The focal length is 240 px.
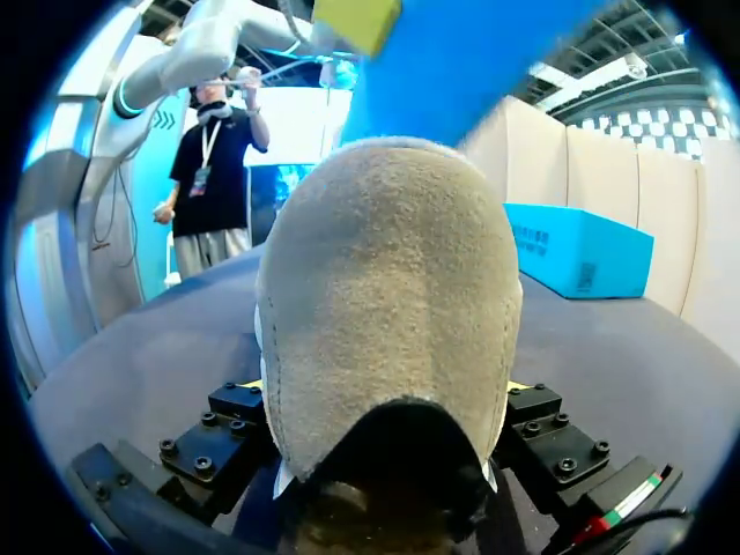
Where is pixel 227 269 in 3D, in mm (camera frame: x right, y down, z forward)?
(-299, -28, 388)

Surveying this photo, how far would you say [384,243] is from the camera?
0.175 ft

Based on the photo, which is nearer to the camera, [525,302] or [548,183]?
[525,302]

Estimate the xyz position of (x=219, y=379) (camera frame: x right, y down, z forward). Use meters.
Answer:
(-0.117, 0.067, 0.132)

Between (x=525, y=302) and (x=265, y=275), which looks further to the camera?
(x=525, y=302)

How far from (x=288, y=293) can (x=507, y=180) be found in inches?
73.71

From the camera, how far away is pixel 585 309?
26.9 cm

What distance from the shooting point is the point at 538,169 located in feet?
4.958

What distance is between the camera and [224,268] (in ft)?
1.305

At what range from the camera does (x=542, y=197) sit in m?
1.594

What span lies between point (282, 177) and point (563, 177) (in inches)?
96.71

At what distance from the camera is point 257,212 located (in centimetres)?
169.9

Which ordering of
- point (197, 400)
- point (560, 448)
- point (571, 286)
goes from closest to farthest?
point (560, 448)
point (197, 400)
point (571, 286)

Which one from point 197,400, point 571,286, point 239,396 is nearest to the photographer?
point 239,396

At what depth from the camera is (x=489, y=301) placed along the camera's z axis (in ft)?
0.189

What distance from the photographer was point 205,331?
188mm

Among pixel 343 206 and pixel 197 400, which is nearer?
pixel 343 206

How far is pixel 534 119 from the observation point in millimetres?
1369

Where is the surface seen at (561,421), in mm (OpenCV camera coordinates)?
(60, 47, 58)

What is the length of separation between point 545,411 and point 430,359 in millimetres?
59

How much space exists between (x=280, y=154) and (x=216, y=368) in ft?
5.882

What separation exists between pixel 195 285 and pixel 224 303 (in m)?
0.121
